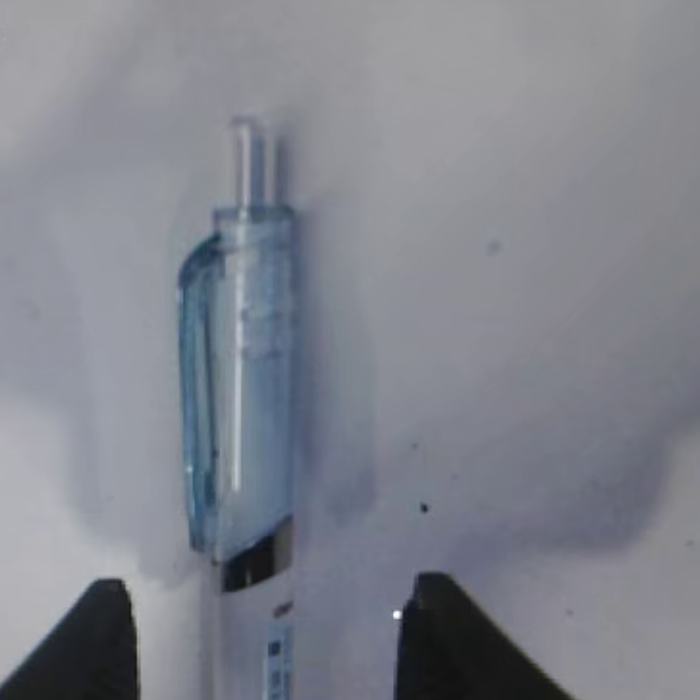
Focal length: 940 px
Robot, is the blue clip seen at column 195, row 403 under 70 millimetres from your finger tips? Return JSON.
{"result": true}
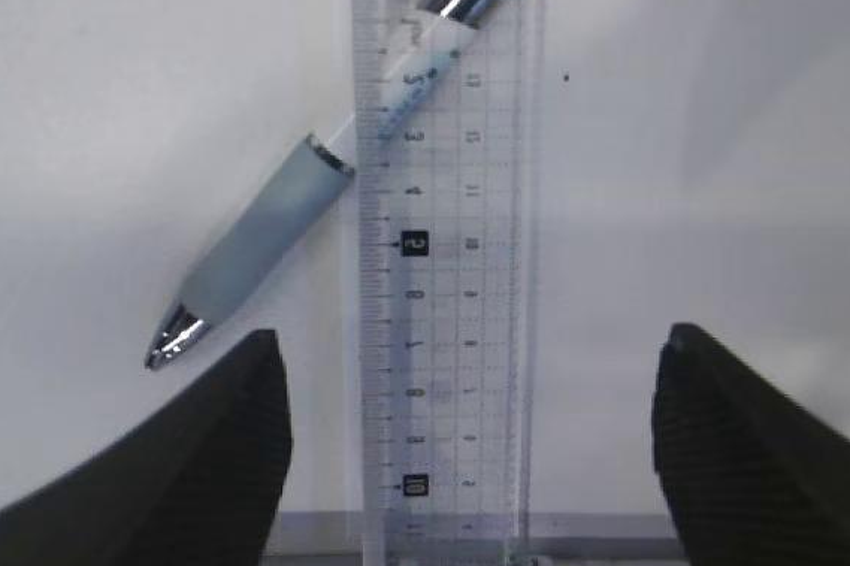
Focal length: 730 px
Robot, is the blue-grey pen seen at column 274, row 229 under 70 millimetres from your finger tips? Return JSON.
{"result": true}
